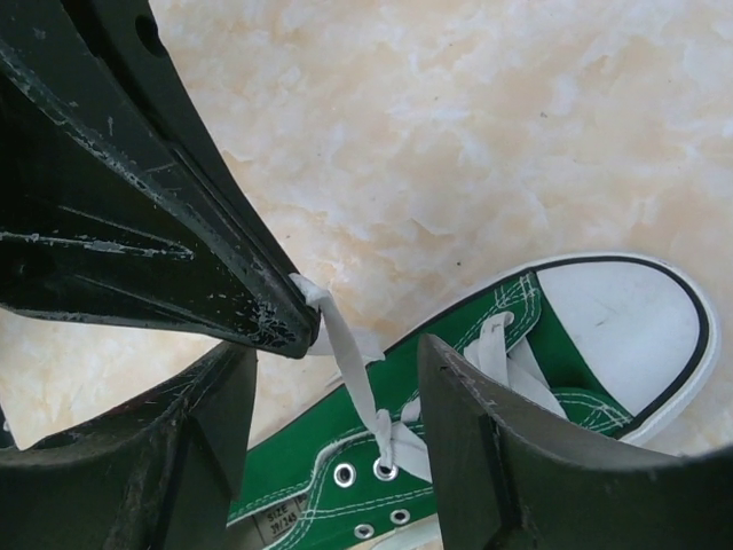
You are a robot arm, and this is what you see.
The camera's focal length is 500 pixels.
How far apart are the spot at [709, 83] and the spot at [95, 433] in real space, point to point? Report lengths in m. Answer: 0.309 metres
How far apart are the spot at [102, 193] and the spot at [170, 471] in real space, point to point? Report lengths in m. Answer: 0.065 metres
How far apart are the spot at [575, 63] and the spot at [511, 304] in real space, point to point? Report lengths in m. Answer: 0.155 metres
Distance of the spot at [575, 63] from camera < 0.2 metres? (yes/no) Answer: No
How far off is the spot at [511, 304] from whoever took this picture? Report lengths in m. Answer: 0.224 metres
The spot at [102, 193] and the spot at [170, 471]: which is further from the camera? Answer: The spot at [102, 193]
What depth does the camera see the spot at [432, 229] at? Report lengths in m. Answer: 0.283 metres
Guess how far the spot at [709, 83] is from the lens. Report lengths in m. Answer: 0.258 metres
